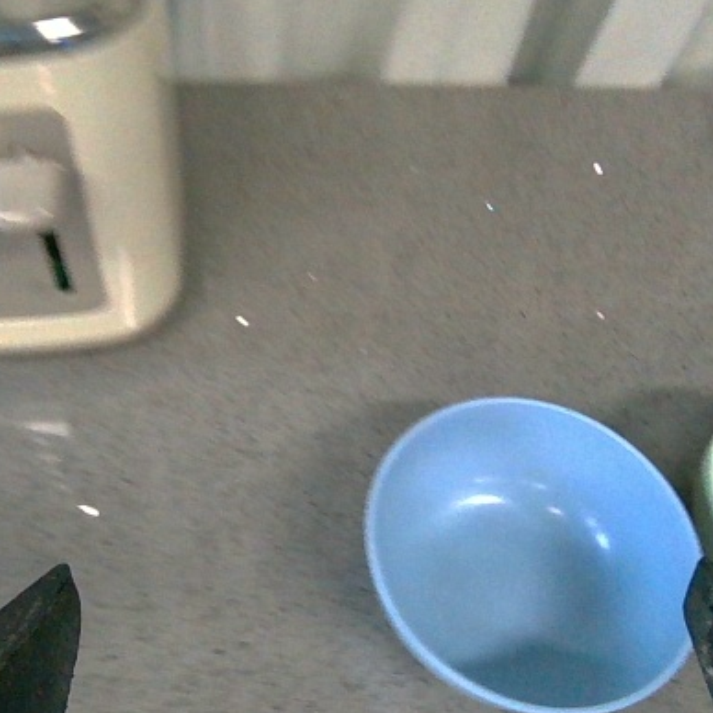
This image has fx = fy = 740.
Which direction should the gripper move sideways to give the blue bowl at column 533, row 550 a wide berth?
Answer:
left
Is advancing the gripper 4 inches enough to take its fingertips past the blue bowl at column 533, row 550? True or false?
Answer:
false
